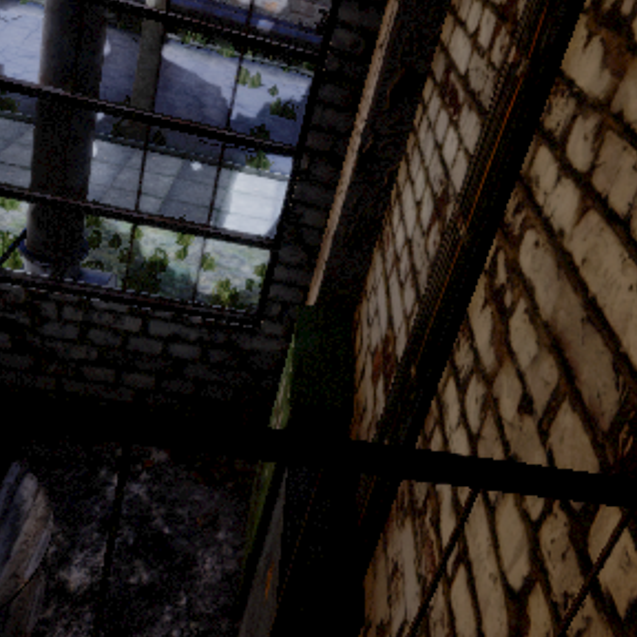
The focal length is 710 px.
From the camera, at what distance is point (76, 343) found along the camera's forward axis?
26.9 ft

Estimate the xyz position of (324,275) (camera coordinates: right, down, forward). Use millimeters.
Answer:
(78, -427, 6744)

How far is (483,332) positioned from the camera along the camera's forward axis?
322 cm

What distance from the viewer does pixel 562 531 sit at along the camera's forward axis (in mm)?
2205

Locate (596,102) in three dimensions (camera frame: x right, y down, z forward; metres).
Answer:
(1.02, -0.79, 2.41)

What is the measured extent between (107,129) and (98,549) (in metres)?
10.9

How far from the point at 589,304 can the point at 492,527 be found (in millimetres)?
1010

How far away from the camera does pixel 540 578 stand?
231 centimetres

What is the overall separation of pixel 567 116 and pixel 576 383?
1.11 meters

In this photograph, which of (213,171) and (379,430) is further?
(213,171)

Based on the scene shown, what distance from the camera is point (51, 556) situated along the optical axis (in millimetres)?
7145

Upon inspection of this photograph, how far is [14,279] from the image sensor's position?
781 centimetres

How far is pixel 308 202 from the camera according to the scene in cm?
719

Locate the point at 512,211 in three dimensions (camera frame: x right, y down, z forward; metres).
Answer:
(0.88, -0.49, 3.11)

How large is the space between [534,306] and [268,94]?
18977 millimetres

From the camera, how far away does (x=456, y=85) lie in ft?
15.0

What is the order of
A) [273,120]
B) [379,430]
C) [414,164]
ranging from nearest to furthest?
[379,430] → [414,164] → [273,120]

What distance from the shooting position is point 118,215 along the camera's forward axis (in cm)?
737

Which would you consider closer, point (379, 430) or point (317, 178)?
point (379, 430)

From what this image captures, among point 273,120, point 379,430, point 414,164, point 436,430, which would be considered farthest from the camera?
point 273,120

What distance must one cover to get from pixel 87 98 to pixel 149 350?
2.80 m

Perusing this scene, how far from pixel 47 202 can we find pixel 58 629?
3.73 m
